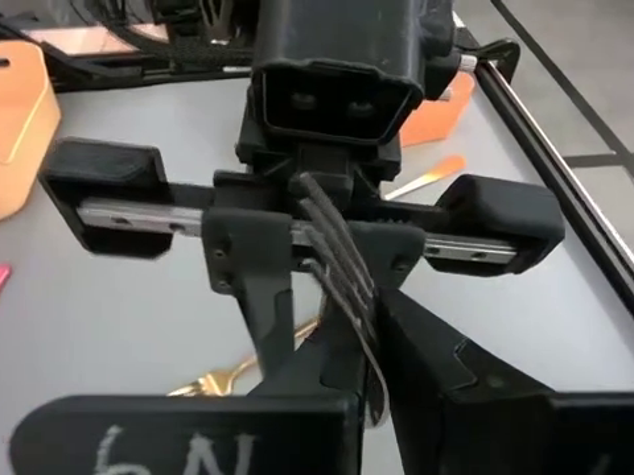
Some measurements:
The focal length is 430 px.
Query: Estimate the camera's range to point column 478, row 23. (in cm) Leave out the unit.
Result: 241.1
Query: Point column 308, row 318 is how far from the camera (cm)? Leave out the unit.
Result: 35.3
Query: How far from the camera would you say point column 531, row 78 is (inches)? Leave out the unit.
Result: 81.0
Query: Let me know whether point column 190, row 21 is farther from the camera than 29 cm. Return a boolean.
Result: true
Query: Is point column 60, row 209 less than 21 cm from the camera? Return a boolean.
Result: true
